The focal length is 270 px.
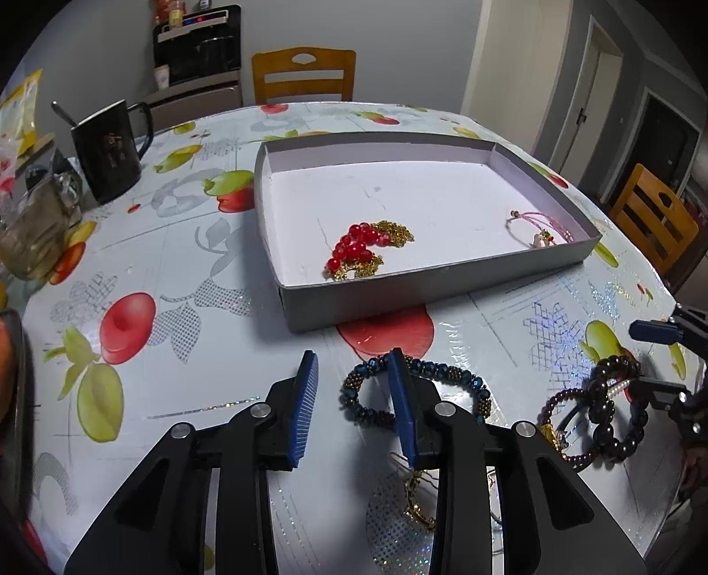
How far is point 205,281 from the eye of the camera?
6.16 inches

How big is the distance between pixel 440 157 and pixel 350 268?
218 millimetres

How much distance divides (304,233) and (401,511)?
0.580 ft

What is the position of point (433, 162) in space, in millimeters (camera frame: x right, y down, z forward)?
(93, -153, 286)

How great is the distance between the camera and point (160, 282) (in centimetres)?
15.3

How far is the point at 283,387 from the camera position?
0.091 meters

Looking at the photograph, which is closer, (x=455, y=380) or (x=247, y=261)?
(x=455, y=380)

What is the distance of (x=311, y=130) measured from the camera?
344 millimetres

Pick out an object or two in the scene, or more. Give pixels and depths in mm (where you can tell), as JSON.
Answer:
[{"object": "grey shallow box", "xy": [397, 289], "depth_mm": 132}, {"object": "blue beaded bracelet", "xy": [446, 376]}, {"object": "pink cord bracelet", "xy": [537, 230]}, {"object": "glass jar", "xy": [34, 230]}, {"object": "fruit-patterned table", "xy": [177, 282], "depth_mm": 154}, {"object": "black mug", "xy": [109, 149]}]

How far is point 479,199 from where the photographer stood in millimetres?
244

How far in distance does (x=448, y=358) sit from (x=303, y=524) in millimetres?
109

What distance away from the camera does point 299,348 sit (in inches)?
5.29

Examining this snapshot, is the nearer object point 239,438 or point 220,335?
point 239,438

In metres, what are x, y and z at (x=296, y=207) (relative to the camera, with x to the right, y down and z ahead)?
(-0.046, -0.068, 0.207)

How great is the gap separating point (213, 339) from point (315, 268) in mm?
75

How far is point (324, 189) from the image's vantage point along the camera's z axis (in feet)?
0.749

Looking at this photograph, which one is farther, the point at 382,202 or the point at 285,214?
the point at 382,202

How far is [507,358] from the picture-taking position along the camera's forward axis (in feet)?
0.452
